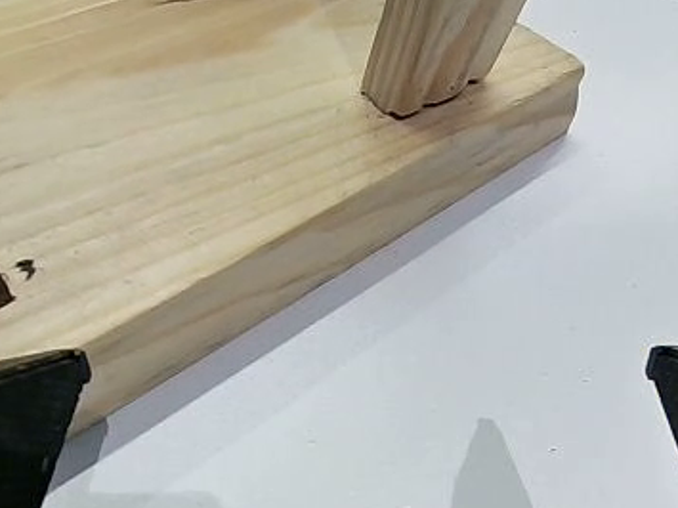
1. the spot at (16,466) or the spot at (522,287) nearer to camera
the spot at (16,466)
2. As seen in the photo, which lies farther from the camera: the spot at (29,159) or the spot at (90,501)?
the spot at (29,159)
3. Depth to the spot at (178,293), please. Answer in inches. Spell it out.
five inches
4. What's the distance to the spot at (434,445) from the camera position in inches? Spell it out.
five inches
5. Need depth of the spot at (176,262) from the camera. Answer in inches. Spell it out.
five inches
